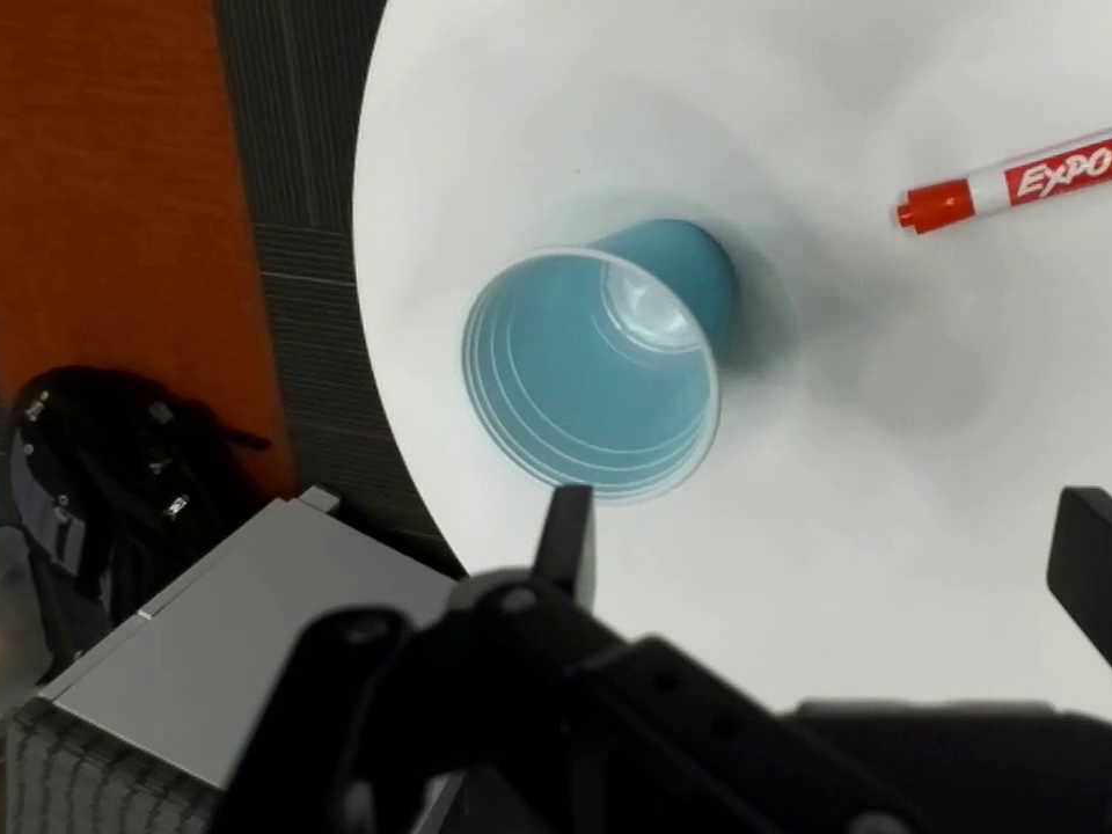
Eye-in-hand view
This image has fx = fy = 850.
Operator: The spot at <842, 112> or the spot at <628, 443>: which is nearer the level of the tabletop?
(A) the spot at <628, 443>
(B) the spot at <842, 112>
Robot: B
